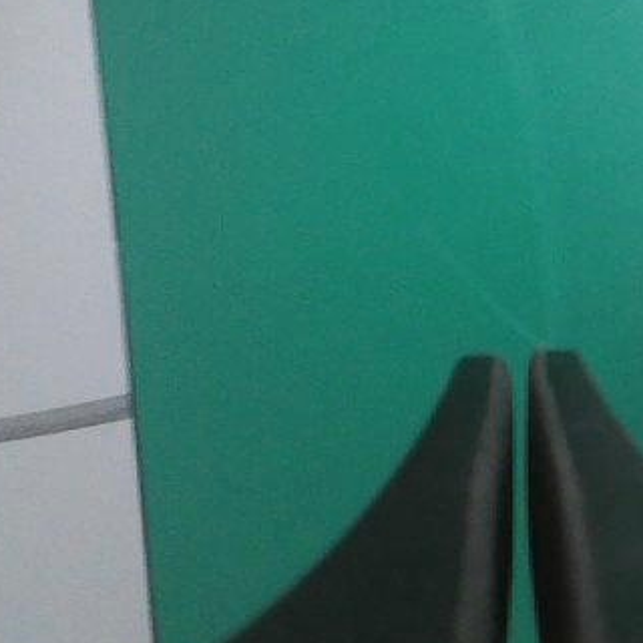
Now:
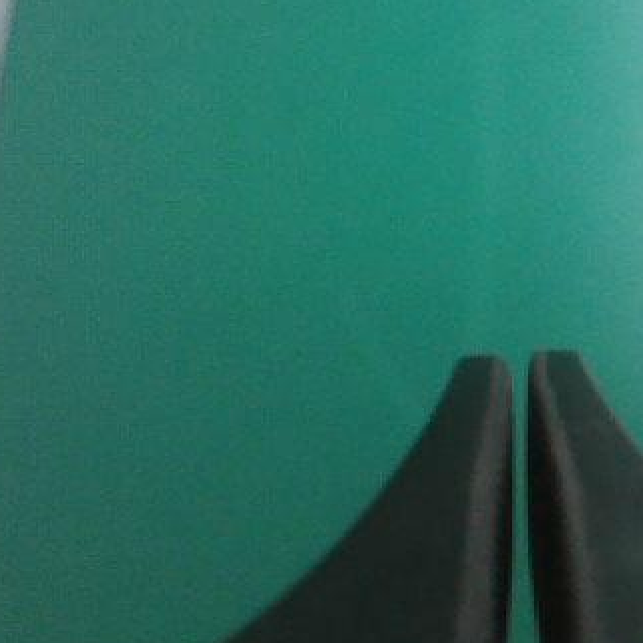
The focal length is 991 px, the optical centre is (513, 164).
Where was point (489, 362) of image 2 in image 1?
on the gripper
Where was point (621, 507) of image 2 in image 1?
on the gripper
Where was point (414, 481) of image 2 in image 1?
on the gripper
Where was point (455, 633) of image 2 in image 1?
on the gripper
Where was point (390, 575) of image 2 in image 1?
on the gripper
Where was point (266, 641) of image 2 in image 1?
on the gripper
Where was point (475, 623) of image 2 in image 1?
on the gripper
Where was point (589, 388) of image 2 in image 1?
on the gripper
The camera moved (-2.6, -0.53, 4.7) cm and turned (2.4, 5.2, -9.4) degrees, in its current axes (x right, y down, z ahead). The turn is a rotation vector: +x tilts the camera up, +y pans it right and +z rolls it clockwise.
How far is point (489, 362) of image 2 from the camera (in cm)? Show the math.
Match in image 1: it moves with the camera, so can't triangulate
Depth ~ 11.4 cm
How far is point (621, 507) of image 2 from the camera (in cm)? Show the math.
Match in image 1: it moves with the camera, so can't triangulate
Depth ~ 8.2 cm
